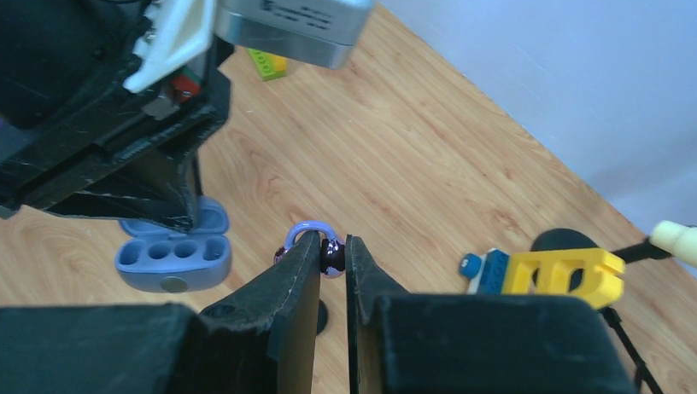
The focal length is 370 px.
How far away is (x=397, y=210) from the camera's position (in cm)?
43.3

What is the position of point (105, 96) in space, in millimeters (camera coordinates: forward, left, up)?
(103, 69, 29)

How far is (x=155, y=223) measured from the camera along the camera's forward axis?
197 mm

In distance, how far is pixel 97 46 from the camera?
115mm

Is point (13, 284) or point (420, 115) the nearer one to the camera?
point (13, 284)

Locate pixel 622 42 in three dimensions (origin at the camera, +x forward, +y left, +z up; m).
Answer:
(0.394, -0.297, 0.168)

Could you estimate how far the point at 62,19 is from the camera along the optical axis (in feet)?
0.356

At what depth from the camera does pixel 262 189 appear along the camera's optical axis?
15.93 inches

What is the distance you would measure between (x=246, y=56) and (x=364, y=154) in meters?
0.201

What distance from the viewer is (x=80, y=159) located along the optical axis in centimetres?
13.0

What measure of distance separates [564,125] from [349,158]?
29.9 cm

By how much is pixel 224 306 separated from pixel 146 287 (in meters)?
0.166

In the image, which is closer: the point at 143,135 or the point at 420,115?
the point at 143,135

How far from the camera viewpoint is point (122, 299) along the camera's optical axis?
33.0 cm

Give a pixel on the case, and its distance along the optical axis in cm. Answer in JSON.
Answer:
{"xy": [172, 255], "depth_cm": 20.7}

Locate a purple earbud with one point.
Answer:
[307,226]

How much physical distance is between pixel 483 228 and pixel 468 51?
260mm

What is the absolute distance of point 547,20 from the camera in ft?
1.413

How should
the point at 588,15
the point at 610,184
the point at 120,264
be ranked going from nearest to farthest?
the point at 120,264 → the point at 588,15 → the point at 610,184
